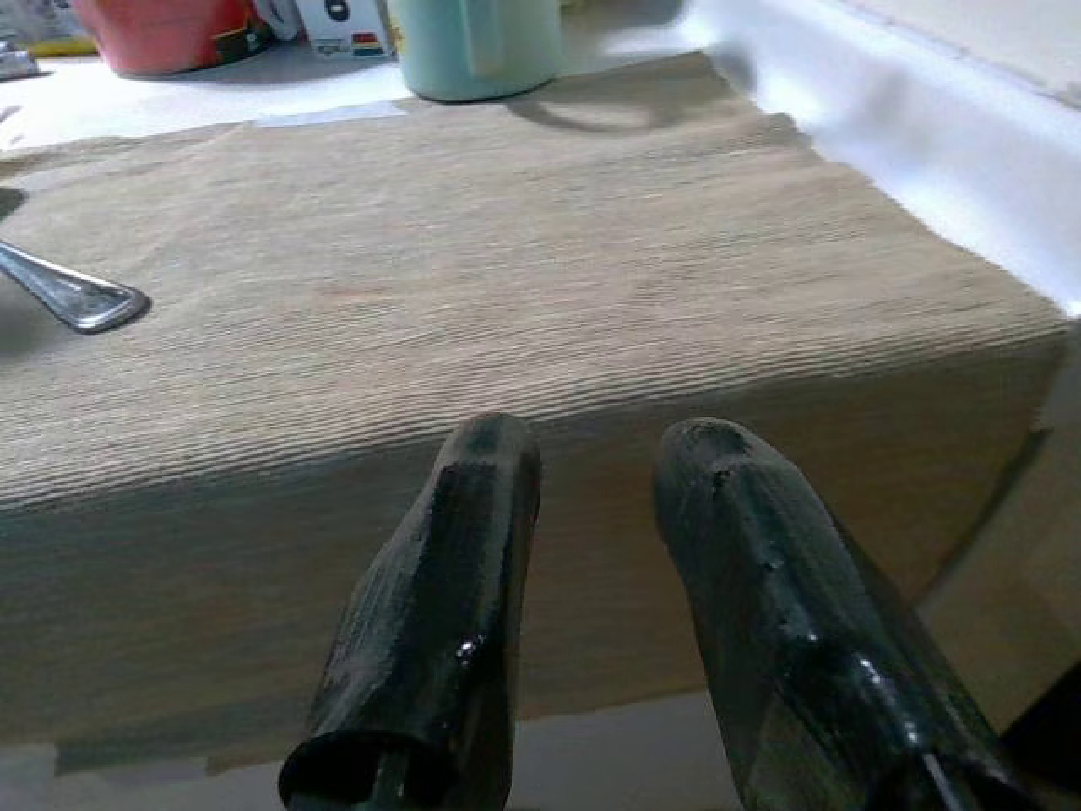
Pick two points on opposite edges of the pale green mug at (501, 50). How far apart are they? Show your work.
Actual size: about 7.8 cm
Edges: (397, 50), (559, 50)
Size in the image = 559 - 397 = 162 px
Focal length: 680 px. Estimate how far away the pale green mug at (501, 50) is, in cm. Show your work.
Depth = focal length * actual size / size in the image = 680 * 7.8 / 162 = 32.7 cm
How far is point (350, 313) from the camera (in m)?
0.191
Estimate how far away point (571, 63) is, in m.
0.351
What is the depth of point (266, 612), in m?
0.184
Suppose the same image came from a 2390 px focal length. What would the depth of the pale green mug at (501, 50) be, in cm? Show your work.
Depth = focal length * actual size / size in the image = 2390 * 7.8 / 162 = 115.1 cm
